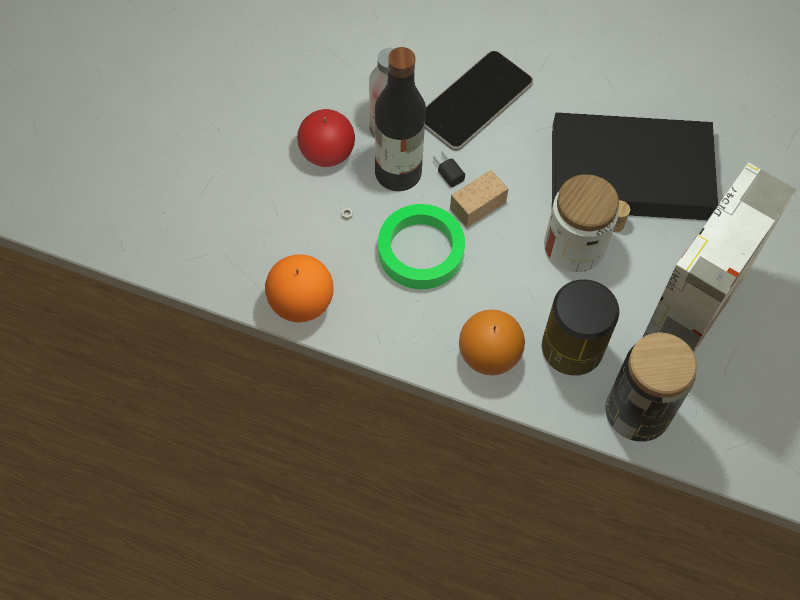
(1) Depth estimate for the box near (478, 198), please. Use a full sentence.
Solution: The estimated depth of the box near (478, 198) from the camera is 1.49 m.
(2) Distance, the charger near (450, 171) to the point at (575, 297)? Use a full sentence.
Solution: The 3D distance between the charger near (450, 171) and the point at (575, 297) comes to 0.27 m.
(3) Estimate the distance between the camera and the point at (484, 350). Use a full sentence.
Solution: The point at (484, 350) lies at roughly 1.37 m from the camera.
